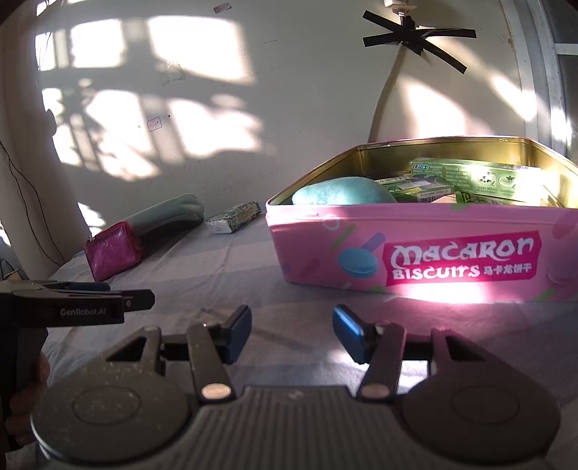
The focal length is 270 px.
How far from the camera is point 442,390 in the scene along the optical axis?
0.051 metres

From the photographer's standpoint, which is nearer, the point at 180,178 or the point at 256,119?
the point at 256,119

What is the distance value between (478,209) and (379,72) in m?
0.366

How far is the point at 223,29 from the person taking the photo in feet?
1.114

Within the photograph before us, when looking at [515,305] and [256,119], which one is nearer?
[515,305]

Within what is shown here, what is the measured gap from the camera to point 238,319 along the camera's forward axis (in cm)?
11.2

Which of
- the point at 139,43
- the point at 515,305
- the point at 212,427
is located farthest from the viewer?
the point at 139,43

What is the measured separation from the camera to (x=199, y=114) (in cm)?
42.3

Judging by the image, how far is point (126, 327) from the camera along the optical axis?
0.749 ft

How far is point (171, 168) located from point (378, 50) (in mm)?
444

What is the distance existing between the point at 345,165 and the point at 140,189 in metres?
0.429

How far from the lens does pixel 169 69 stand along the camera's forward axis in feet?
1.232

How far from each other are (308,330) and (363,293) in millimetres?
52

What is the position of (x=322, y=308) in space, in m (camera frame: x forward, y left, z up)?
(0.195, -0.019, -0.044)

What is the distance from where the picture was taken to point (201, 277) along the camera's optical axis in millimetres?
283

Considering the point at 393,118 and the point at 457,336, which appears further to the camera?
the point at 393,118

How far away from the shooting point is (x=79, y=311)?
0.126 m

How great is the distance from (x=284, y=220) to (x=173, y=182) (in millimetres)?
395

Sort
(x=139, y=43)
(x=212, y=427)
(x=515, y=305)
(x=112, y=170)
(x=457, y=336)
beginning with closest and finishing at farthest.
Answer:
1. (x=212, y=427)
2. (x=457, y=336)
3. (x=515, y=305)
4. (x=139, y=43)
5. (x=112, y=170)

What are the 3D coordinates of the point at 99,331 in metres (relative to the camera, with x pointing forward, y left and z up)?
(0.231, 0.221, -0.093)

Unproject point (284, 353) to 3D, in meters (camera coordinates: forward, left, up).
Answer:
(0.166, 0.008, -0.068)

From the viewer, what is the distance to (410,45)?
33.0 centimetres

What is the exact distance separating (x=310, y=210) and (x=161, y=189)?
0.441 metres
